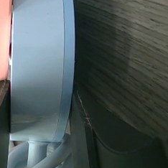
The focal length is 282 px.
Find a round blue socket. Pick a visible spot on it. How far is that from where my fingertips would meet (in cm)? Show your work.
Where the fingertips would meet: pixel (41, 88), depth ≈ 14.9 cm
Round blue socket: pixel (40, 47), depth ≈ 12.0 cm
Forward = object depth − fingertip depth = 12.0 − 14.9 = -2.9 cm
Right of the fingertips ≈ 0.0 cm
Down from the fingertips ≈ -2.1 cm
Total distance = √(forward² + right² + down²) = √((-2.9)² + 0.0² + (-2.1)²) = 3.6 cm
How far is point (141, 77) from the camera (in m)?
0.124
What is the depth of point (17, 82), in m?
0.122
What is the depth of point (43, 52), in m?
0.120
